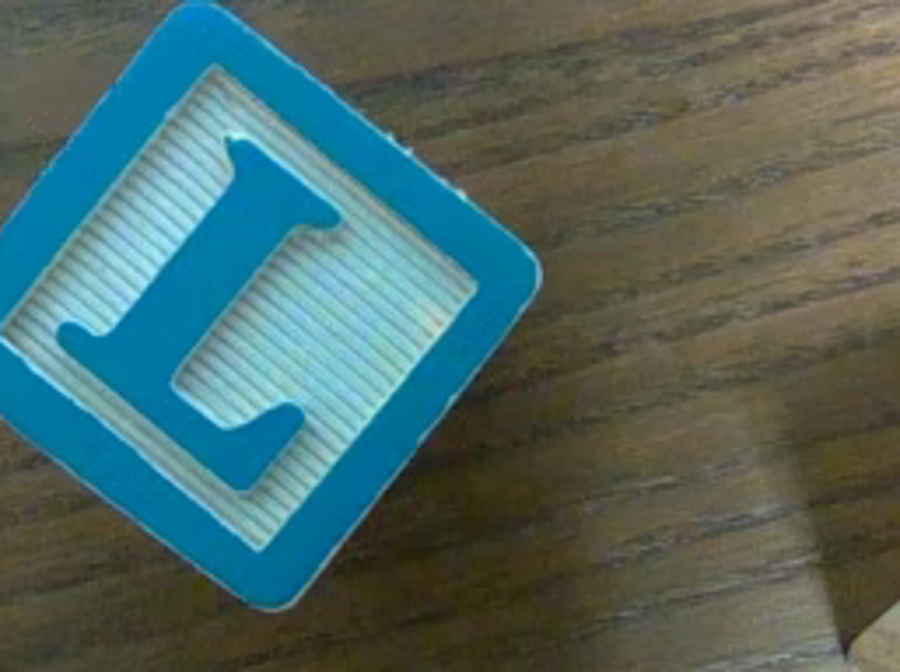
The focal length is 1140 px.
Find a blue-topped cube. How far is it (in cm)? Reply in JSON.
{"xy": [243, 299], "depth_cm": 7.4}
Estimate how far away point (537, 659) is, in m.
0.11
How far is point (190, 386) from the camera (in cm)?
7.4
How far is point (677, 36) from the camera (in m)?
0.10
